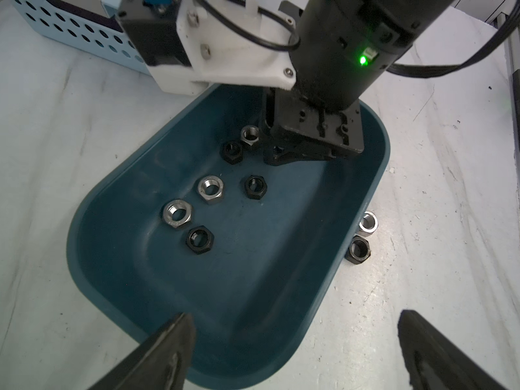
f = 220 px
For the fingertips to be even with the dark teal plastic storage box at pixel column 237, row 286, the arm must advance 3 inches.
